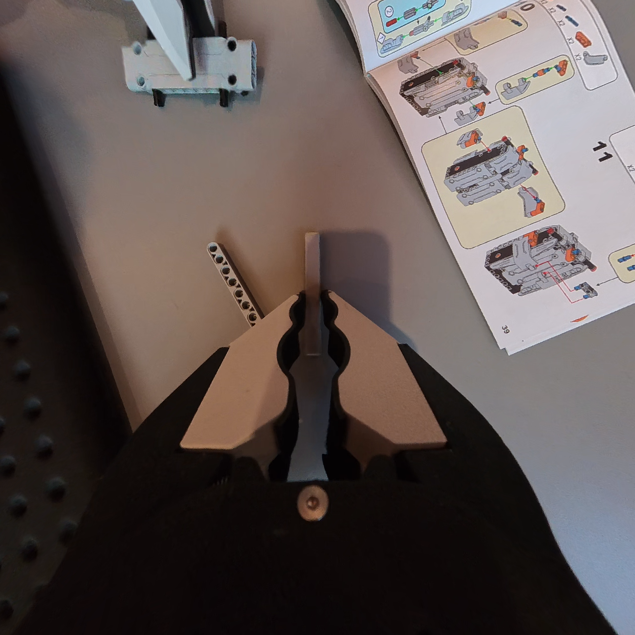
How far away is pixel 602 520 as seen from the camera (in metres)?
0.130

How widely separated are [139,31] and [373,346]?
0.271 meters

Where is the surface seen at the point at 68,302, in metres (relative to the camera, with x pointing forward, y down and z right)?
(0.160, -0.009, -0.149)

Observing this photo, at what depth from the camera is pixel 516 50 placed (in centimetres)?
15.0

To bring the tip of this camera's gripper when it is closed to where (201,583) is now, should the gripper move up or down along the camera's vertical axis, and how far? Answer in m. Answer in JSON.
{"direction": "down", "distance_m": 0.054}

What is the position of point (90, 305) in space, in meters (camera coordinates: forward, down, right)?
(0.168, -0.008, -0.144)

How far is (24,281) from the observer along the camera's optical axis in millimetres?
152

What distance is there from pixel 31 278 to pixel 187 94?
0.492ft

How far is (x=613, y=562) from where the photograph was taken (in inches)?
5.04

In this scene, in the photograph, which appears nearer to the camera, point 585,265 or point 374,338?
point 374,338

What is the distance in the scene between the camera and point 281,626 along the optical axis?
3.7 centimetres

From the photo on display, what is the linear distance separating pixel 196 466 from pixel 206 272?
0.419 ft

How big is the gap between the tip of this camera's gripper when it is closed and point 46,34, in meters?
0.277

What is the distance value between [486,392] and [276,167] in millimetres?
178

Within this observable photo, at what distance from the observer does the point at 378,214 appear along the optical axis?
157 millimetres

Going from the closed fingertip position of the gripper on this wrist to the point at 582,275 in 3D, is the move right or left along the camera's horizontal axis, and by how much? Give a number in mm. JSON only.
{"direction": "right", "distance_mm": 142}

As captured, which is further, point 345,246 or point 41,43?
point 41,43

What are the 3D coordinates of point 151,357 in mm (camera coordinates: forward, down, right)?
(161, 24, -101)

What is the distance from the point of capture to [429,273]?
0.496ft

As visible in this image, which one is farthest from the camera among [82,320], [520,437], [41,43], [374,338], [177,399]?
[41,43]

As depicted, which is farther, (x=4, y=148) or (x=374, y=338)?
(x=4, y=148)

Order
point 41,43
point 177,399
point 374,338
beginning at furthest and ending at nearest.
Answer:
point 41,43
point 374,338
point 177,399

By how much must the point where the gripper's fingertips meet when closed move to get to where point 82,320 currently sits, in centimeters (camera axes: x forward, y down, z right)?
(0.9, 1.5, -14.1)

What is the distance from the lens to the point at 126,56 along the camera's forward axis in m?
0.166

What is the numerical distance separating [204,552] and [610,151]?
0.243 meters

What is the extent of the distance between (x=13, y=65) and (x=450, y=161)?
31.3cm

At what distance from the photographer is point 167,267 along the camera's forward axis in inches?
6.56
